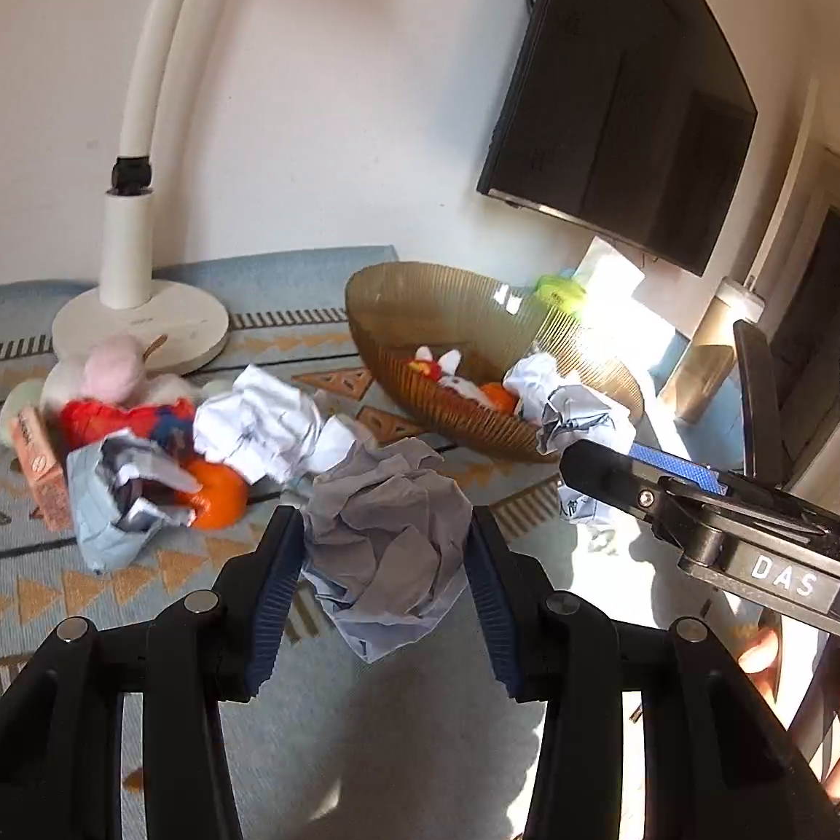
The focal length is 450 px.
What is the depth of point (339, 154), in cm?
43.1
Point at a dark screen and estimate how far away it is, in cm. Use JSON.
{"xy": [618, 98], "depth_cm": 45.3}
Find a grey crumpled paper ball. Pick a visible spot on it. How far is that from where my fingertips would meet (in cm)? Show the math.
Where the fingertips would meet: pixel (378, 519), depth ≈ 13.1 cm
Grey crumpled paper ball: pixel (392, 535), depth ≈ 11.1 cm
Forward = object depth - fingertip depth = 11.1 - 13.1 = -2.0 cm
Right of the fingertips ≈ 0.4 cm
Down from the fingertips ≈ -0.1 cm
Distance = √(forward² + right² + down²) = √((-2.0)² + 0.4² + (-0.1)²) = 2.0 cm
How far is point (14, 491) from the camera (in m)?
0.187
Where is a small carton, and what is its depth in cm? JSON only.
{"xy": [38, 462], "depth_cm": 16.3}
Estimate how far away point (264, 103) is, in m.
0.352
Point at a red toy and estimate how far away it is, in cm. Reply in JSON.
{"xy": [108, 419], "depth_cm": 21.1}
